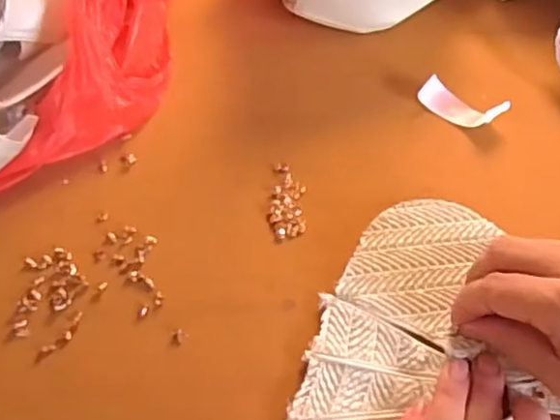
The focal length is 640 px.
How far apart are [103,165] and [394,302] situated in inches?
7.92

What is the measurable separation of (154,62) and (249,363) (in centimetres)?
22.0

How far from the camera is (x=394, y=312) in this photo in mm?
351

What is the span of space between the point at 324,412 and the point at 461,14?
1.028ft

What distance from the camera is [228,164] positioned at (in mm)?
411

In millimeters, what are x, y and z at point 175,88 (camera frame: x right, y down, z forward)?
(-71, -83, 441)

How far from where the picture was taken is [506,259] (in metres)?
0.306

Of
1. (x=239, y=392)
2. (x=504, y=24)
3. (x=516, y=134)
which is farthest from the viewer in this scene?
(x=504, y=24)

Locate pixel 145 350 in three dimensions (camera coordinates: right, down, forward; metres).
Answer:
(-0.072, 0.075, 0.346)

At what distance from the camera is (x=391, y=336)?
1.124ft

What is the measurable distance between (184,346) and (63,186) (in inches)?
5.25

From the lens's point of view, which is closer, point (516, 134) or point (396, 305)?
point (396, 305)

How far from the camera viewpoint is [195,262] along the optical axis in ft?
1.225

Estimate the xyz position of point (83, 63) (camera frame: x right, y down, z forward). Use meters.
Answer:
(-0.120, -0.090, 0.398)

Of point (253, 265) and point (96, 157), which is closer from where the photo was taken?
point (253, 265)

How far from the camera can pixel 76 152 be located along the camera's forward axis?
1.354 ft

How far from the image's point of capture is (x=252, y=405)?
32.6 cm

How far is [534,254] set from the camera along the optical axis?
298mm

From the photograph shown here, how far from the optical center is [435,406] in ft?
1.020

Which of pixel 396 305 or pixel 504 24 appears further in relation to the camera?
pixel 504 24

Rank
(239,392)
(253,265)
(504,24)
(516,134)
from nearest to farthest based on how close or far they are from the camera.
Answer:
(239,392)
(253,265)
(516,134)
(504,24)

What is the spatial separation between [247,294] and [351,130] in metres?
0.135

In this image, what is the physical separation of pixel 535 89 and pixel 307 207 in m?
0.180
